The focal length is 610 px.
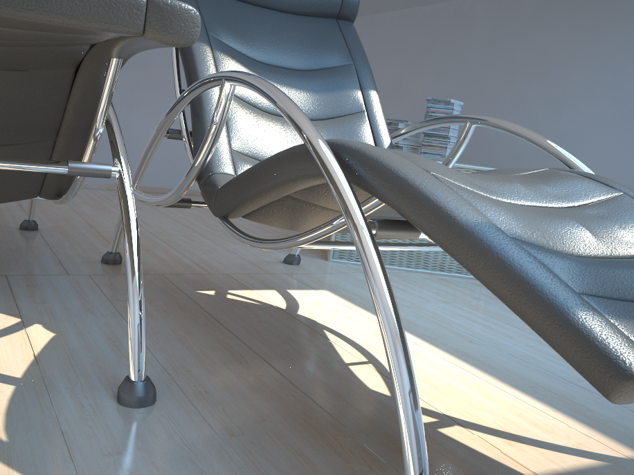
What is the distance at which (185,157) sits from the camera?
14.8ft

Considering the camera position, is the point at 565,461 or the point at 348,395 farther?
the point at 348,395

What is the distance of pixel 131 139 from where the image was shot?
428 centimetres

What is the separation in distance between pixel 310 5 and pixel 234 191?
1.04 m

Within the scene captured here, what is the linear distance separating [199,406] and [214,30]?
1.15 metres

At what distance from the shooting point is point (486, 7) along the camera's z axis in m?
3.65

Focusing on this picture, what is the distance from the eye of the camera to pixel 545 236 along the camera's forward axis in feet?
3.12

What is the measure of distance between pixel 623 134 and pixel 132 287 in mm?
2557

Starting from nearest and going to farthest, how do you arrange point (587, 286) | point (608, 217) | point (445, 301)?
point (587, 286), point (608, 217), point (445, 301)

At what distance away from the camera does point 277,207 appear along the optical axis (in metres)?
1.46

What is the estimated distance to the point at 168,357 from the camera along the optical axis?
1427mm

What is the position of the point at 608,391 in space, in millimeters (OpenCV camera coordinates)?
(318, 168, 675)

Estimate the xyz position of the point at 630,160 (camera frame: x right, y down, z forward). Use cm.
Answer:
(146, -36, 289)

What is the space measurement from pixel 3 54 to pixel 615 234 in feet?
3.65

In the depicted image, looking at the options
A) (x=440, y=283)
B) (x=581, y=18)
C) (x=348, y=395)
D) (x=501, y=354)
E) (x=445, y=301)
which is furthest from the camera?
(x=581, y=18)

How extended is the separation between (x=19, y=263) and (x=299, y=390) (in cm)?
123

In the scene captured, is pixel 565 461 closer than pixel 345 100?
Yes

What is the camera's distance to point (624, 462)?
1.21 m

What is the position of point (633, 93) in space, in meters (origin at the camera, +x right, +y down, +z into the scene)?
(1.48, -0.67, 2.88)

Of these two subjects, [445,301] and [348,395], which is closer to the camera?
[348,395]

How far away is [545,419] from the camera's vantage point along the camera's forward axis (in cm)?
137

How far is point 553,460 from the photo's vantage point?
3.88 ft

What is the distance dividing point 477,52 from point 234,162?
2.55 metres
